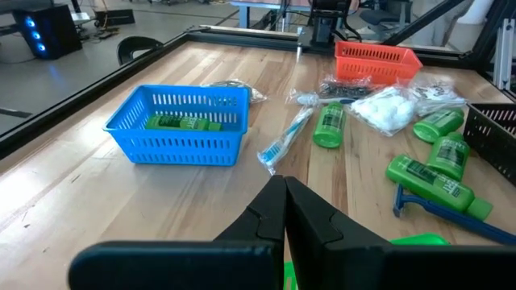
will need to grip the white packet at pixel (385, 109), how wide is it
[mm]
81 mm

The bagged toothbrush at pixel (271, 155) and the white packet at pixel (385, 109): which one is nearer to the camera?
The bagged toothbrush

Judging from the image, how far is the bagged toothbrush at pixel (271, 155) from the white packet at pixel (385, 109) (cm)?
20.4 cm

